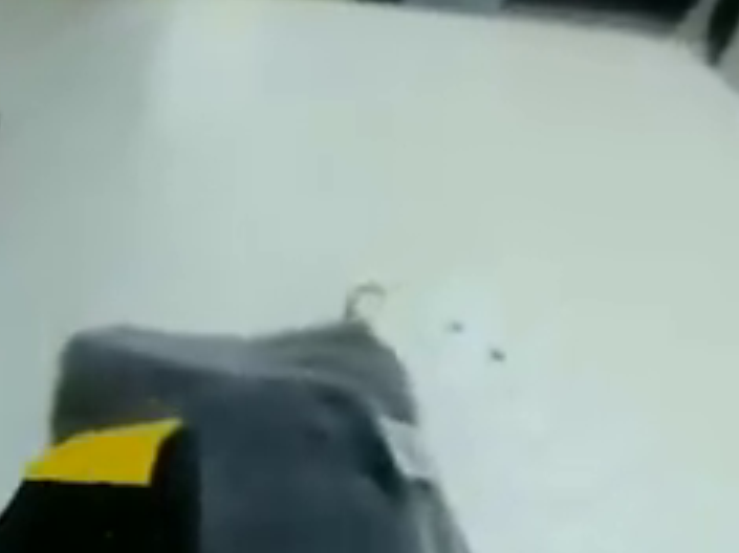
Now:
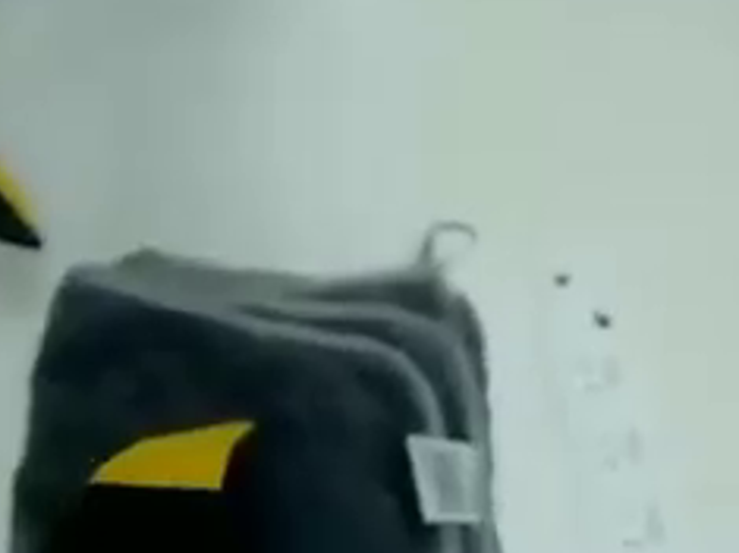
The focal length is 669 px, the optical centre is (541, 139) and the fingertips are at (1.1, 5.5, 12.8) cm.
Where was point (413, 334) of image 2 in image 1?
[358, 364]
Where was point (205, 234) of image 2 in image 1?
[152, 308]
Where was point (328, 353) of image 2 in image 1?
[292, 382]
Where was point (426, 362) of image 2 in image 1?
[373, 384]
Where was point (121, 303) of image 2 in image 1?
[120, 354]
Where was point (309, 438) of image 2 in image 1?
[285, 442]
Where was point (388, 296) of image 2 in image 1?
[330, 341]
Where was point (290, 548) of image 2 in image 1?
[277, 537]
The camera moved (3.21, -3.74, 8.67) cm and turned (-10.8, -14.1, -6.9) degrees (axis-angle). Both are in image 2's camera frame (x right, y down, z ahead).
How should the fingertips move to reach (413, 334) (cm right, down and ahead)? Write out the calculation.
Same point in image 1: (358, 364)
Lens distortion: large, but it mostly cancels out here
Corrected for the turn = (358, 364) rotated by (10.8, 14.1, 6.9) degrees = (515, 213)
Shift in y = 213 - 334 = -121 px
Pixels from centre = 213 - 139 = 74 px
Depth = (focal length · move down - pixels from centre · move ahead) / shift = (669 · (-3.74) - 74 · 8.67) / (-121) = (-2502.06 - 641.58) / (-121) = -3143.64 / (-121) = 26.0 cm
Right of the camera ≈ -5.2 cm
Down from the camera ≈ 7.9 cm
Offset = (right, down, depth) - fingertips = (-5.2, 7.9, 26.0) - (1.1, 5.5, 12.8) = (-6.3, 2.4, 13.2) cm
Between the fingers? no
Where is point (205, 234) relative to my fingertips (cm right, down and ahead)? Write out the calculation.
Same point in image 1: (152, 308)
Lens distortion: too large to triangulate
Depth by eye ≈ 32.0 cm
Right of the camera ≈ -17.8 cm
Down from the camera ≈ 5.0 cm
Offset = (right, down, depth) - fingertips = (-17.8, 5.0, 32.0) - (1.1, 5.5, 12.8) = (-18.9, -0.5, 19.2) cm
Between the fingers? no
